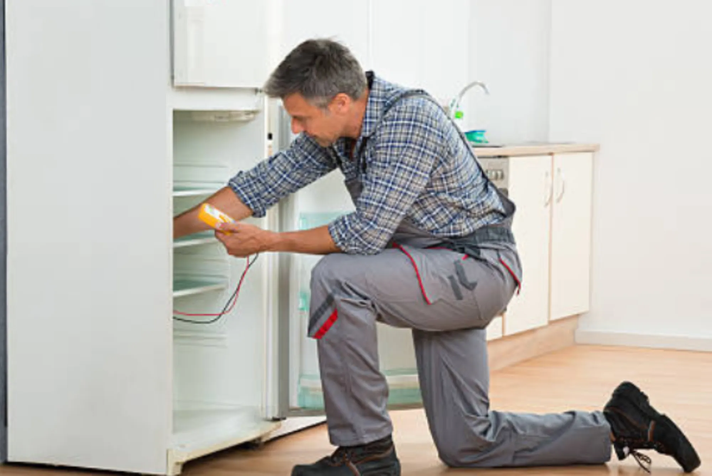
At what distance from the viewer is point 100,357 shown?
4054 mm

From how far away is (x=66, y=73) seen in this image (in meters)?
4.01

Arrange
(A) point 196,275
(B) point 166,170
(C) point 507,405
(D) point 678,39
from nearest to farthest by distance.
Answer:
1. (B) point 166,170
2. (A) point 196,275
3. (C) point 507,405
4. (D) point 678,39

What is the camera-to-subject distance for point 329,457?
3.94 meters

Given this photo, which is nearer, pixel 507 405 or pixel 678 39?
pixel 507 405

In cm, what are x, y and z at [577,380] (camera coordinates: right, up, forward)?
(80, -51, 606)

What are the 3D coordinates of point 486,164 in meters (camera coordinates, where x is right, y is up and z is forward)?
(0.49, 0.28, 6.24)

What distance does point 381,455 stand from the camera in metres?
3.91

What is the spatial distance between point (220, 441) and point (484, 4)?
3902mm

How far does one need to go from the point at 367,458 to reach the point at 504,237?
662mm

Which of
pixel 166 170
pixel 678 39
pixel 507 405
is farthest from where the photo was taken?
pixel 678 39

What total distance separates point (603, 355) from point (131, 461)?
320 cm

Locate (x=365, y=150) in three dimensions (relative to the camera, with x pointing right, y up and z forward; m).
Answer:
(0.02, 0.21, 3.97)

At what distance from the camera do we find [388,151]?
3816 millimetres

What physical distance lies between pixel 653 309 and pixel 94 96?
377 centimetres

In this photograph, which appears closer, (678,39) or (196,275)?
(196,275)

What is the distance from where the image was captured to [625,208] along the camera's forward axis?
722 centimetres

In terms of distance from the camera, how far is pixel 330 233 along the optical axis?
154 inches

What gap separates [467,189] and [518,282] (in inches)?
11.5

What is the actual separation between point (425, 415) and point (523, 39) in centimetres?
305

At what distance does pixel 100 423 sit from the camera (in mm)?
4074

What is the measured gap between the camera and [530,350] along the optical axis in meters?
6.79
